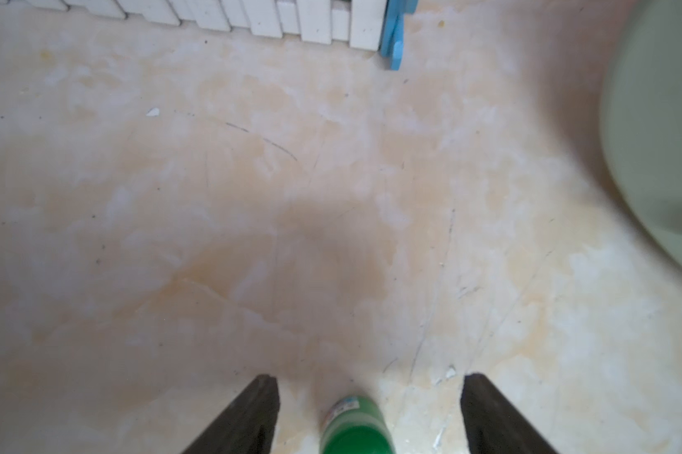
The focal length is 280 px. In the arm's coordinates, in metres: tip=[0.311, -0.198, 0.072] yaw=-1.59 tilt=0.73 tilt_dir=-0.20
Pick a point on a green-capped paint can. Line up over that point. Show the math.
Green-capped paint can: pixel (357, 440)
Spot straight below the gripper: (350, 359)
Error right in the picture ≈ -0.002 m
Error up in the picture ≈ -0.021 m
Picture right, in the arm's axes = (cos(yaw), sin(yaw)) = (cos(-1.59), sin(-1.59)) = (-0.019, -1.000)
Picture up, in the arm's axes = (-sin(yaw), cos(yaw)) = (1.000, -0.019)
Move = error right * picture right + error up * picture up = -0.002 * (-0.019, -1.000) + (-0.021) * (1.000, -0.019) = (-0.021, 0.002) m
Target = tip + move = (0.311, -0.198) + (-0.021, 0.002) = (0.290, -0.196) m
Distance to move = sqrt((-0.021)^2 + 0.002^2) = 0.021 m
Lined up already (within 0.02 m)? 0.021 >= 0.02, so no
